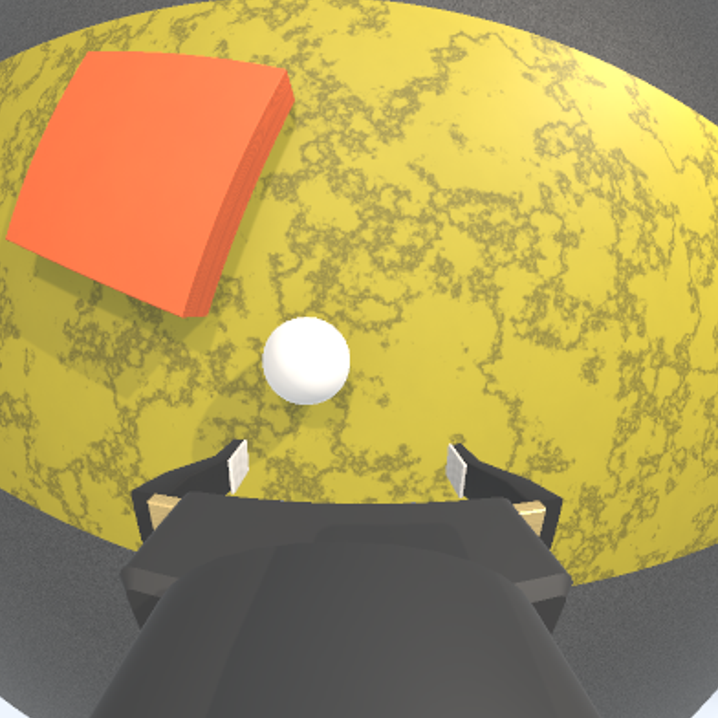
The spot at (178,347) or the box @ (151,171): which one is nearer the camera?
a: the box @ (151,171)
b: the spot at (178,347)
a
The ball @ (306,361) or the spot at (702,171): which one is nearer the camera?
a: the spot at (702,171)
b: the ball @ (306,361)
b
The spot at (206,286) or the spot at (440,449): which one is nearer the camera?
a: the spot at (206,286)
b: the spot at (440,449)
a
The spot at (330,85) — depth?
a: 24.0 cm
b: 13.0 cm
a
